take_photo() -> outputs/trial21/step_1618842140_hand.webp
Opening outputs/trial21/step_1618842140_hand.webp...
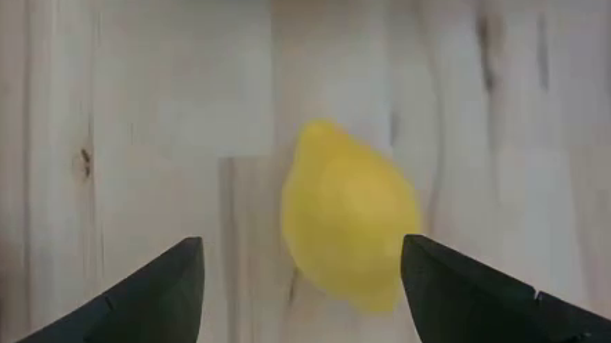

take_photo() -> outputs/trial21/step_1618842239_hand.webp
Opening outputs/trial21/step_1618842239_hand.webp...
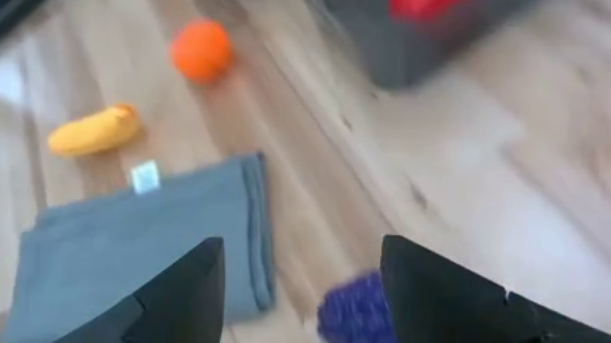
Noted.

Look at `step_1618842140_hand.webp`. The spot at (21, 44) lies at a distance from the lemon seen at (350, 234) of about 149mm.
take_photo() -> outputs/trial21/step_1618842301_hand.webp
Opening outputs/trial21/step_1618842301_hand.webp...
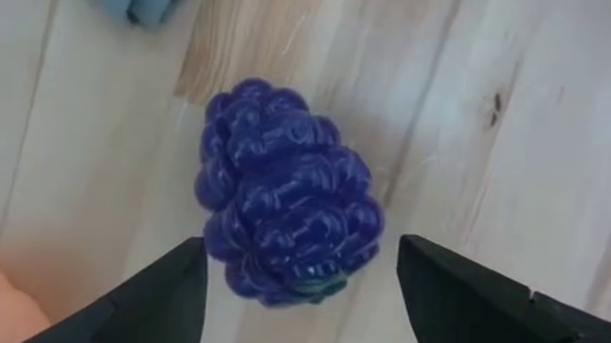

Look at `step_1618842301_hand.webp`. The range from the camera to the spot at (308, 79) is 147mm.
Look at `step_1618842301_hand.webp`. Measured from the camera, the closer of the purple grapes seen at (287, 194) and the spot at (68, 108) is the purple grapes seen at (287, 194).
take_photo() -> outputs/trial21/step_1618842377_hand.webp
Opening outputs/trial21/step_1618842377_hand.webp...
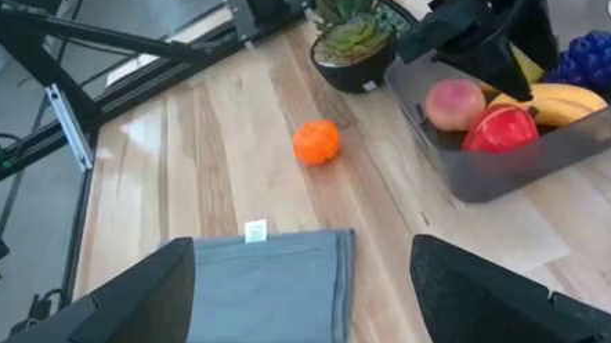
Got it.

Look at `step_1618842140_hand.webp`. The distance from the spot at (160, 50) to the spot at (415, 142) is 103mm.
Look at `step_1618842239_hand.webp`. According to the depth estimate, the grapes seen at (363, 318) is 223mm from the camera.
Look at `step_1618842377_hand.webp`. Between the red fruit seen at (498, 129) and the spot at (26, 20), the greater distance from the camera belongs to the spot at (26, 20).
